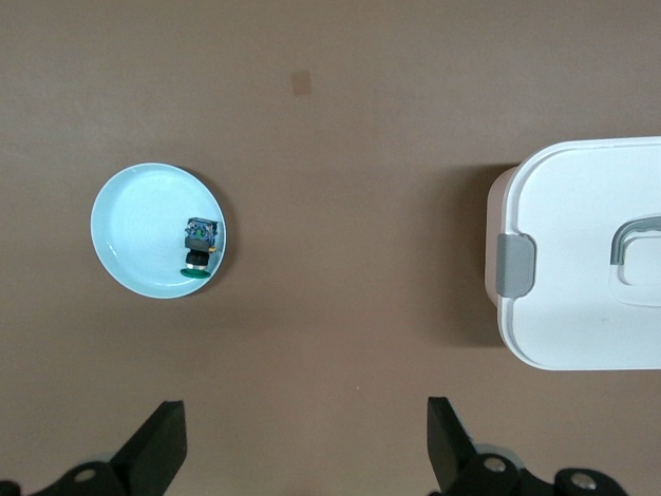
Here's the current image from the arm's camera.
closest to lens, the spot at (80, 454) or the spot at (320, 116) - The spot at (320, 116)
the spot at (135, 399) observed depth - 24.5 in
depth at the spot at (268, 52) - 20.6 in
